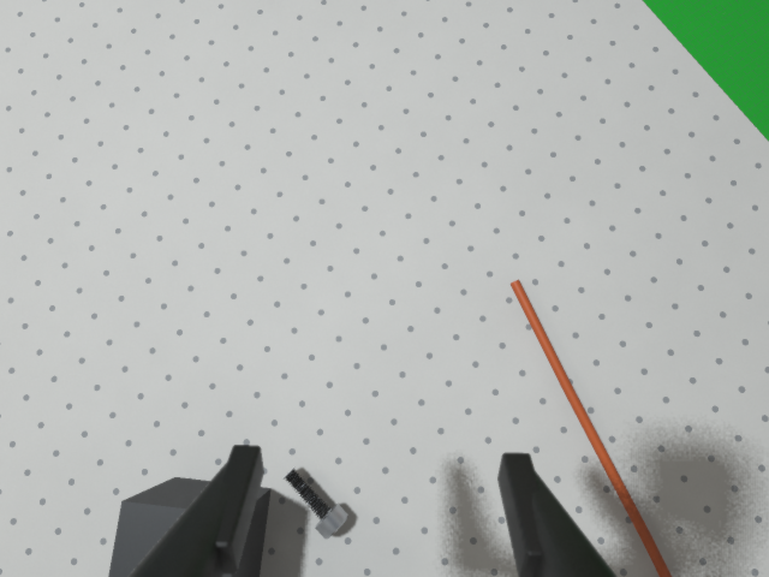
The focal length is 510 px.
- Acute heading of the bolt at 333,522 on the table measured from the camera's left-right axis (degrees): 46
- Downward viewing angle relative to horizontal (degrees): 80
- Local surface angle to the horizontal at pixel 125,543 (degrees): 0
